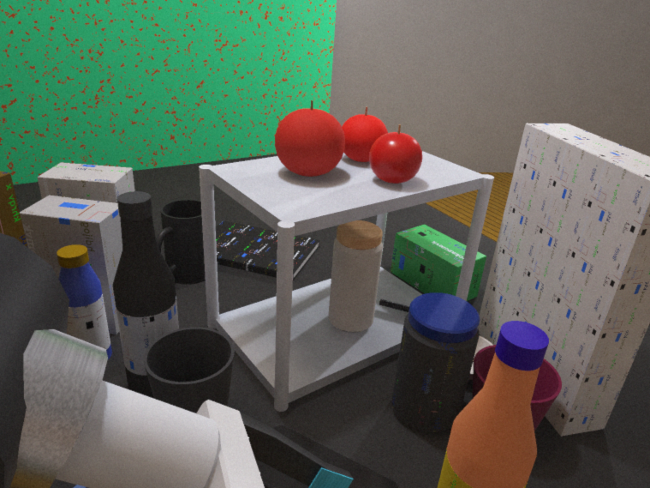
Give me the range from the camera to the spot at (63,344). 25.4 cm.
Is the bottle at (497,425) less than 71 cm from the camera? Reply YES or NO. YES.
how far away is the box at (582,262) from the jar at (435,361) 17.9 cm.
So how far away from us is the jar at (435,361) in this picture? 49.9 cm.
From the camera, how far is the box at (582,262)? 50.7 cm.
